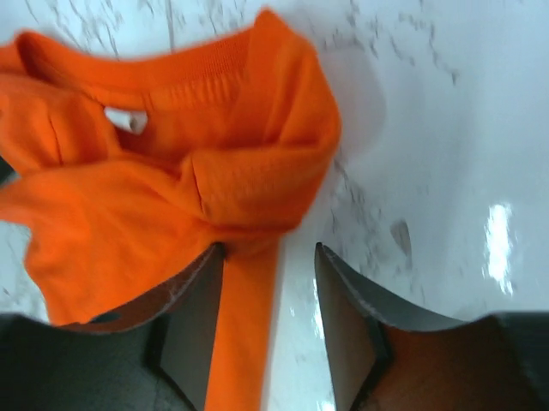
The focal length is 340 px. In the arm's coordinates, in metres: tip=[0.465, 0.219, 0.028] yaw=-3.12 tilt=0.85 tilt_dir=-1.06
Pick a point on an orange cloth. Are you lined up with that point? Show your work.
Orange cloth: at (121, 207)
Going straight down, the gripper lands at: (279, 247)
Gap right in the picture ≈ -0.087 m
Gap up in the picture ≈ 0.016 m
Picture right, in the arm's axes = (cos(yaw), sin(yaw)) = (cos(-3.12), sin(-3.12)) = (-1.000, -0.022)
Picture up, in the arm's axes = (-sin(yaw), cos(yaw)) = (0.022, -1.000)
Move = gap right × picture right + gap up × picture up = -0.087 × (-1.000, -0.022) + 0.016 × (0.022, -1.000) = (0.087, -0.014) m
Target = tip + move = (0.465, 0.219) + (0.087, -0.014) = (0.552, 0.205) m
Distance to move = √(0.087² + (-0.014)²) = 0.088 m
Lined up (within 0.02 m)? 0.088 ≥ 0.02, so no
